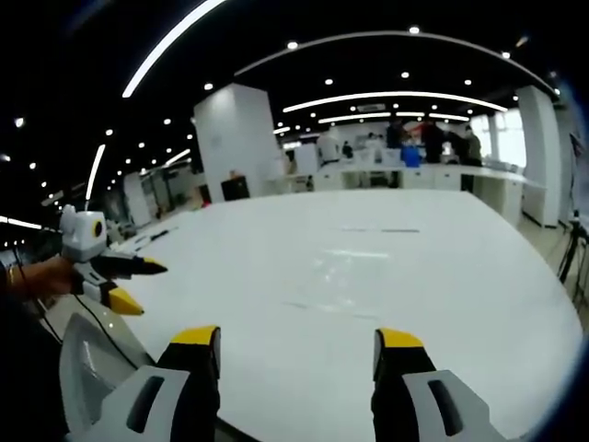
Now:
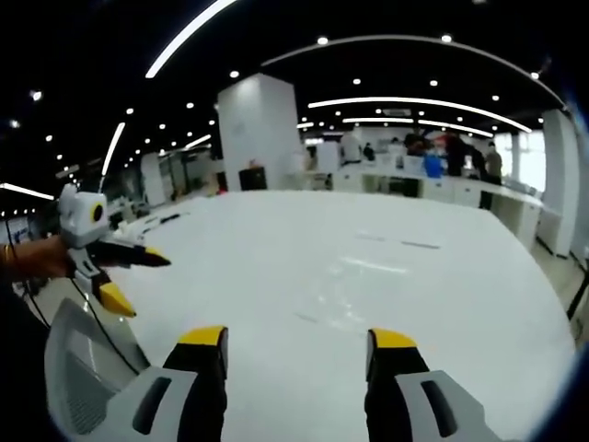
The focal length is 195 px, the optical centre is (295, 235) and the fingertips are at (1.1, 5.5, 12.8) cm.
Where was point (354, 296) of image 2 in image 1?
[343, 284]
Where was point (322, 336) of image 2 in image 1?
[315, 322]
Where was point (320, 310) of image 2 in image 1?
[311, 299]
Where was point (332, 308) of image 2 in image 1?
[322, 297]
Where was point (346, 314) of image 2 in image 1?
[336, 300]
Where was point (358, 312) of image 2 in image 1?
[347, 297]
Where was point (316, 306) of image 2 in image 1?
[307, 296]
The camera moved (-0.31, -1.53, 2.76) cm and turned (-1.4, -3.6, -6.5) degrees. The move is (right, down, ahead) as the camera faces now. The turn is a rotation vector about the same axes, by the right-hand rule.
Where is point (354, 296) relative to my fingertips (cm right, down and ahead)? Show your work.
In image 1: (343, 284)
Lens distortion: too large to triangulate
Estimated depth ≈ 33.5 cm
Right of the camera ≈ 11.0 cm
Down from the camera ≈ 11.4 cm
Offset = (right, down, depth) - fingertips = (11.0, 11.4, 33.5) - (1.1, 5.5, 12.8) = (9.9, 5.9, 20.7) cm
Between the fingers? no
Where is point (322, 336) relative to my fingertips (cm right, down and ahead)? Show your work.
In image 1: (315, 322)
Lens distortion: too large to triangulate
Estimated depth ≈ 26.3 cm
Right of the camera ≈ 4.1 cm
Down from the camera ≈ 15.2 cm
Offset = (right, down, depth) - fingertips = (4.1, 15.2, 26.3) - (1.1, 5.5, 12.8) = (3.0, 9.7, 13.5) cm
Between the fingers? no
